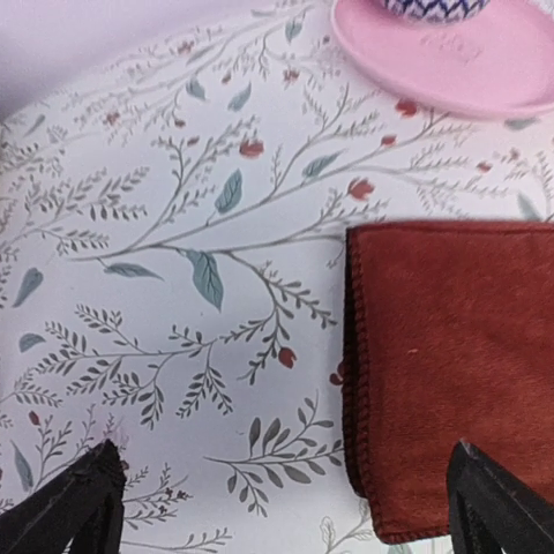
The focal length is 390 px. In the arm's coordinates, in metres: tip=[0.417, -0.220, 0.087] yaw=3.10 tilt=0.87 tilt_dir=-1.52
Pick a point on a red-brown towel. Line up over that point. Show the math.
Red-brown towel: at (499, 335)
Where the gripper would land: (306, 455)
Offset right in the image ≈ 0.093 m
Offset up in the image ≈ 0.048 m
Image right, in the arm's axes = (cos(yaw), sin(yaw)) = (cos(3.10), sin(3.10)) = (-0.999, 0.042)
Image up, in the arm's axes = (-sin(yaw), cos(yaw)) = (-0.042, -0.999)
Move = offset right × image right + offset up × image up = 0.093 × (-0.999, 0.042) + 0.048 × (-0.042, -0.999) = (-0.095, -0.044) m
Goal = tip + move = (0.417, -0.220) + (-0.095, -0.044) = (0.322, -0.264) m
Length of the move = √((-0.095)² + (-0.044)²) = 0.105 m
Lined up before moving (within 0.02 m)? 0.105 ≥ 0.02, so no
